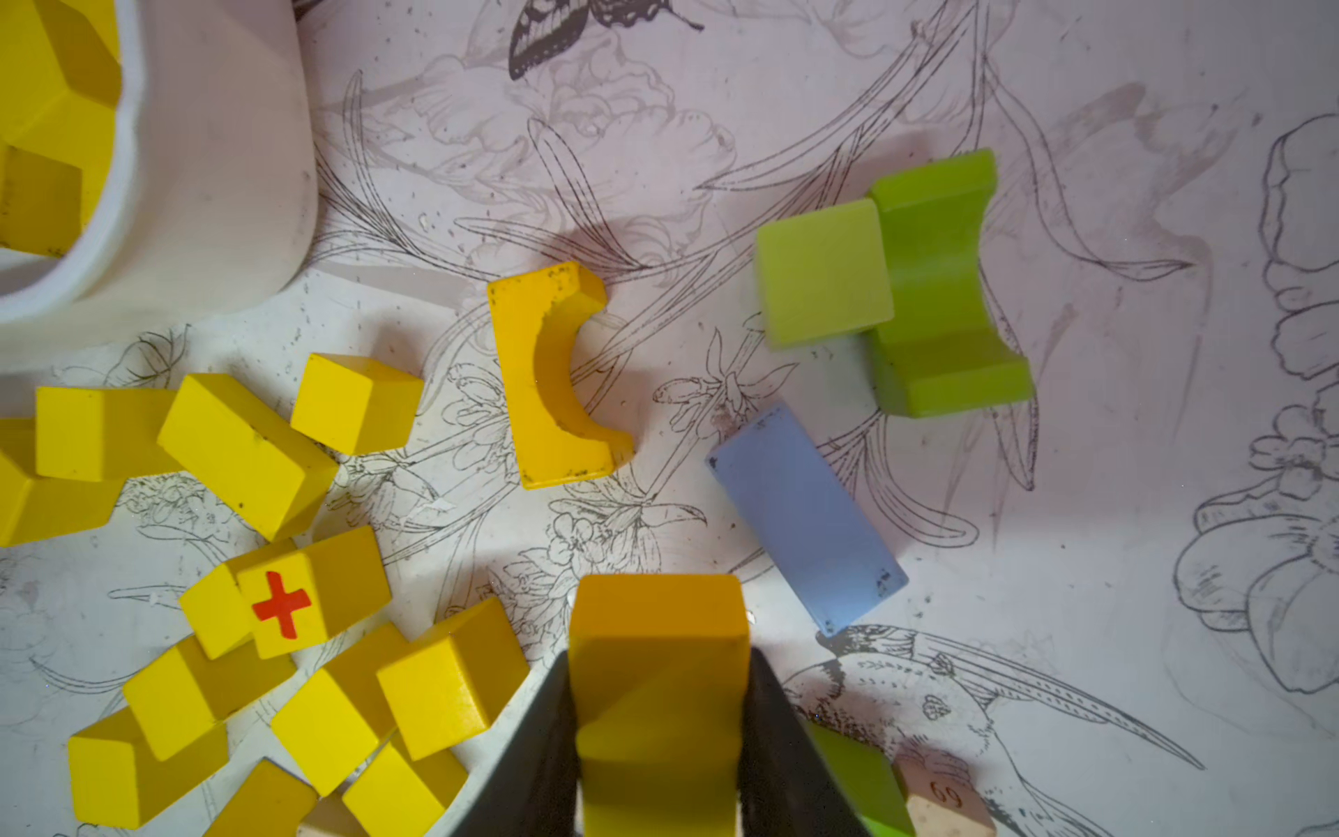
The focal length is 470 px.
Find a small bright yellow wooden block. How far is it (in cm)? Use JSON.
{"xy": [660, 622], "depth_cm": 8.0}
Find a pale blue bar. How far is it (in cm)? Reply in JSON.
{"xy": [805, 519], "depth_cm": 13.8}
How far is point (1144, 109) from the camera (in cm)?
13.3
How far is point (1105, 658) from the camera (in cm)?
13.9
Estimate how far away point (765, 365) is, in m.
0.152
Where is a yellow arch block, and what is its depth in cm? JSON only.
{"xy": [551, 375], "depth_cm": 14.7}
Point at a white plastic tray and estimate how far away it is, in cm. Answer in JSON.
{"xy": [217, 180], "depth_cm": 13.2}
